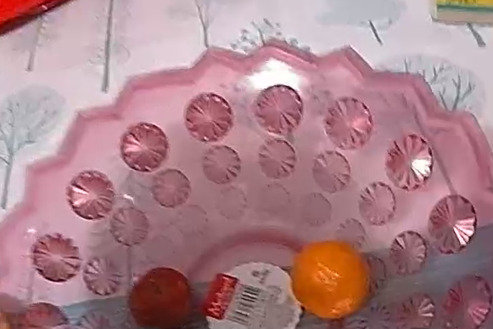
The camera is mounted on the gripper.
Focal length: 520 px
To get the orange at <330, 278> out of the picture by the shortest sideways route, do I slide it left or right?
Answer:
right
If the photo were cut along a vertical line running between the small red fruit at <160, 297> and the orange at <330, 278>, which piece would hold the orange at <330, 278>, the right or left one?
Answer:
right
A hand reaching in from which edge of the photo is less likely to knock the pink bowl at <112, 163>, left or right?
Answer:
right
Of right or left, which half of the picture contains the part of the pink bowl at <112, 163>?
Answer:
left
